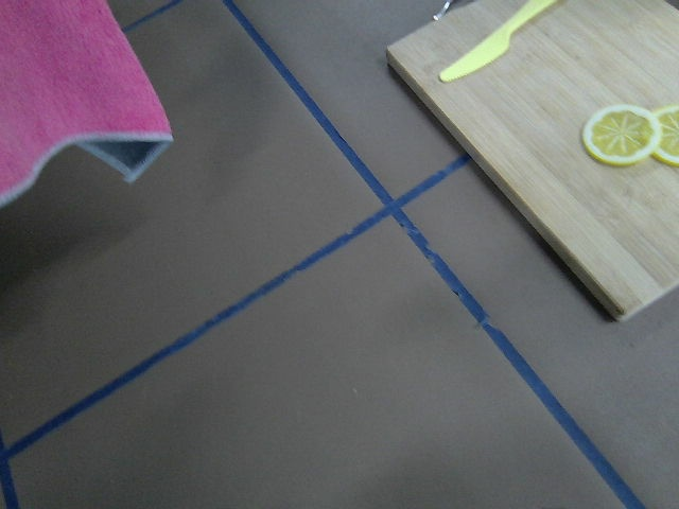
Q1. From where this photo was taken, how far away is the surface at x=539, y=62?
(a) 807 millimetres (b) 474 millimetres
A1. b

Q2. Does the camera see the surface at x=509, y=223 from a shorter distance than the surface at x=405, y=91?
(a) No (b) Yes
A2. b

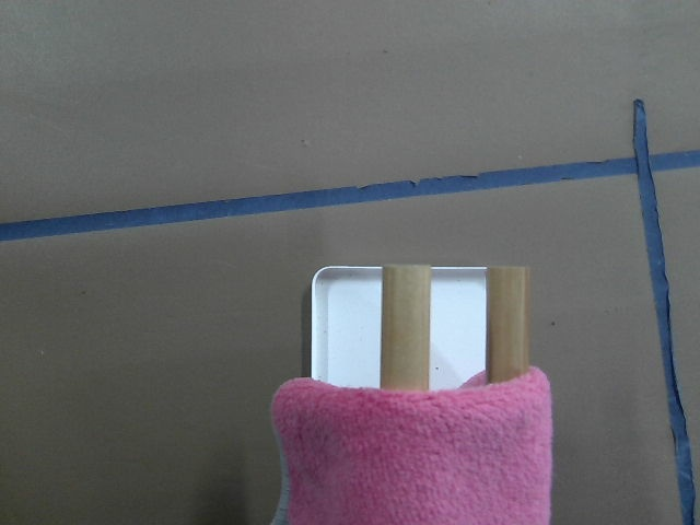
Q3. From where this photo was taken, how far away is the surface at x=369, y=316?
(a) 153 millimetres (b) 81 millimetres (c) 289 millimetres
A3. c

